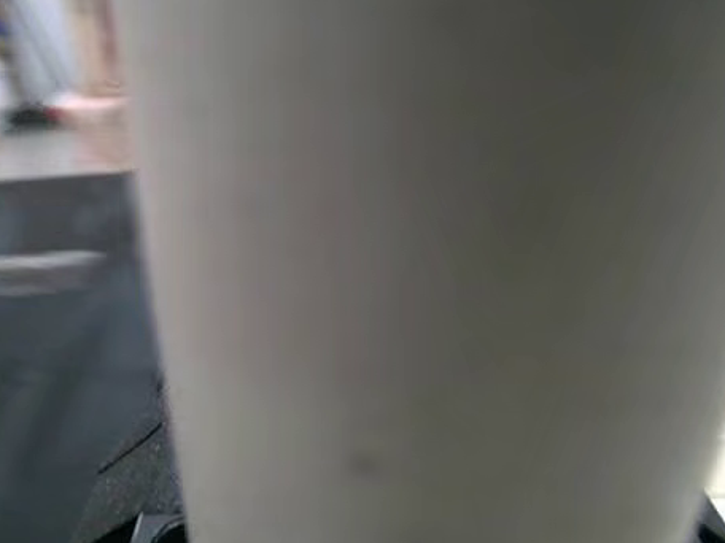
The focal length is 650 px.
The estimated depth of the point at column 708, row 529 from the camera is 6.8cm.
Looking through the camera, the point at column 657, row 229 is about 4.5cm away.
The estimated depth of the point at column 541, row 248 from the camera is 4.5cm.
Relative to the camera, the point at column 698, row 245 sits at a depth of 4.7cm.
